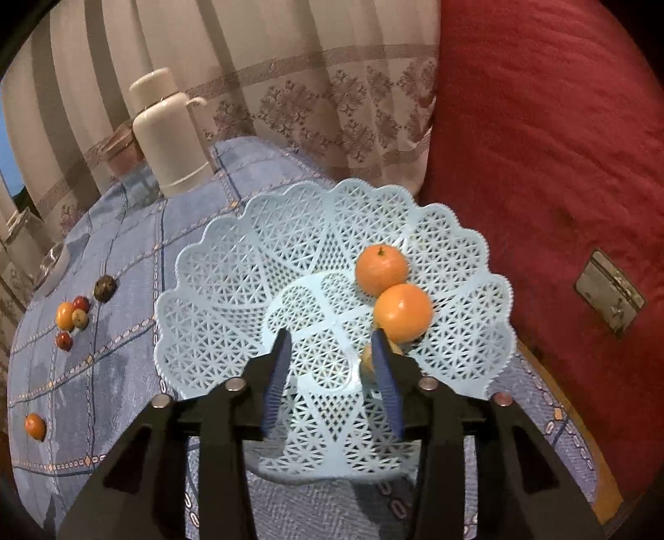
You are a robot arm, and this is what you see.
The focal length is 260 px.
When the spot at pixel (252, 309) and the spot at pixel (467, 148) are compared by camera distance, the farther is the spot at pixel (467, 148).
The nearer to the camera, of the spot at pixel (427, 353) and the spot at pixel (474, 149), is the spot at pixel (427, 353).
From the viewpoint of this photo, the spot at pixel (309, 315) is 19 cm away.
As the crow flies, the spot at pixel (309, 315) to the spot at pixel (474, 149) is 88 cm.
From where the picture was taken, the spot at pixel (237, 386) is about 8 cm away.
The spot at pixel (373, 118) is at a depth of 68 cm.
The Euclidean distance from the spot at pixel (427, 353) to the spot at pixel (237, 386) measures 12 cm.
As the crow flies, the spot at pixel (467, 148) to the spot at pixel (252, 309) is 91 cm.
